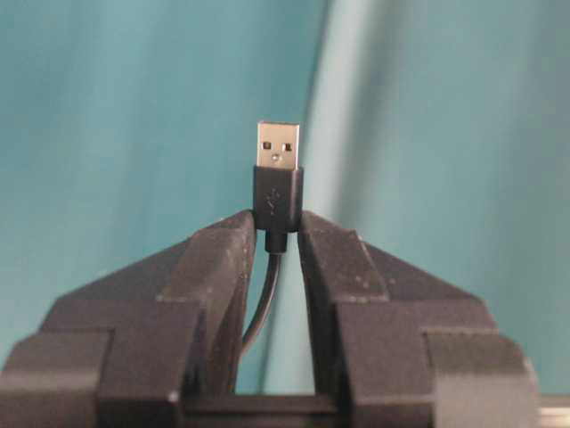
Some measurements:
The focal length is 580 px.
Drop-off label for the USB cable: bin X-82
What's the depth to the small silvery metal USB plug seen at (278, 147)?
~153 mm
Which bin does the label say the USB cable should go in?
The label says the USB cable should go in bin X-82.
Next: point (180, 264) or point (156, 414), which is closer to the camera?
point (156, 414)
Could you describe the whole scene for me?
Two dark gripper fingers hold a USB connector with a black housing and a shiny metal end. A dark cable trails down from it, and the background is a blurry blue-green with a paler band running through it.
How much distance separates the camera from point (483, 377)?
~68 mm
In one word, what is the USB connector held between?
Fingers
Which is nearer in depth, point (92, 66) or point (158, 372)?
point (158, 372)
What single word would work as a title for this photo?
Gripped
